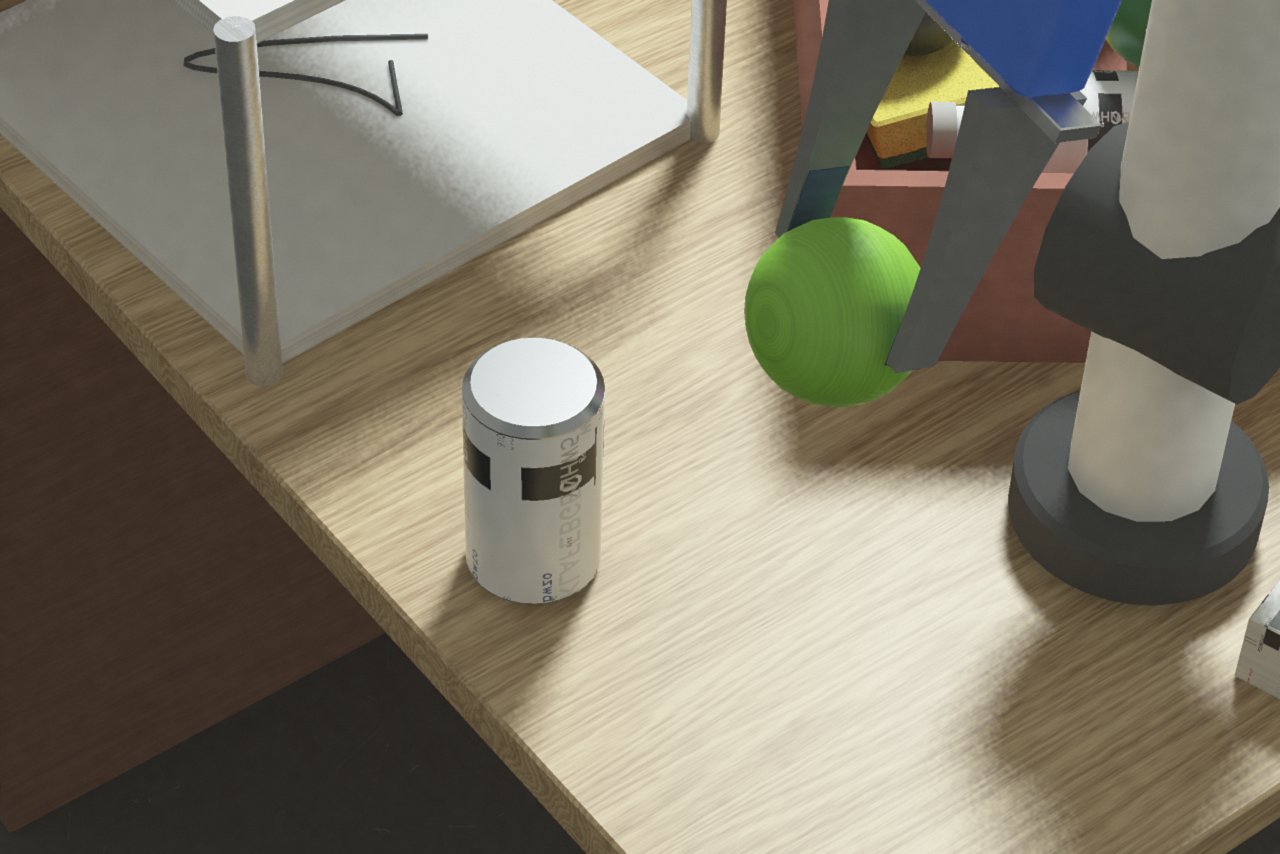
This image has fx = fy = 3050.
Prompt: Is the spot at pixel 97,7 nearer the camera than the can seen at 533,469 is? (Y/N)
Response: N

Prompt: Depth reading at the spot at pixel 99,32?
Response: 5.7 ft

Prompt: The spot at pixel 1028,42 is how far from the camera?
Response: 3.2 ft

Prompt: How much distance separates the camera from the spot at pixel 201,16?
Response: 4.7 ft

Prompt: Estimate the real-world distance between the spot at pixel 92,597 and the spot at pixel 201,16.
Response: 2.8 ft

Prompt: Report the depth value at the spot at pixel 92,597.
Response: 7.2 ft

